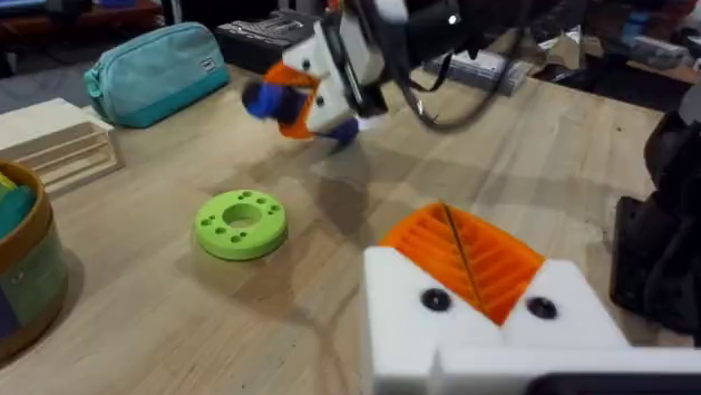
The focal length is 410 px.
The camera is separated from the teal zip pouch seen at (159, 70) by 56.6 centimetres.
Of the two, the surface at (426, 75) and the surface at (635, 327), the one nearest the camera is the surface at (635, 327).
Of the surface at (599, 273) and the surface at (333, 148), the one with the larger depth is the surface at (333, 148).
The teal zip pouch seen at (159, 70) lies at a distance from the surface at (585, 231) of about 58.6 centimetres.
